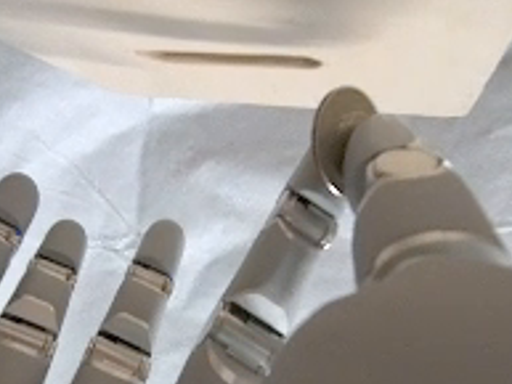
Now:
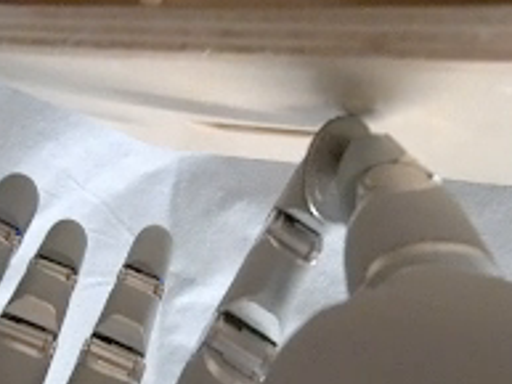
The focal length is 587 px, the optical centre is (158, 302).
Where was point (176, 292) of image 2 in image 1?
hidden
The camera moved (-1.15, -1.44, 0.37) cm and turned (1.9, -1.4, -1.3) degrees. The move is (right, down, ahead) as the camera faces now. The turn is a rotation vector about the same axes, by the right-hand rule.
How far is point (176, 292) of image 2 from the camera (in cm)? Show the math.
In image 1: hidden, so can't triangulate
Estimated depth ≈ 52.5 cm
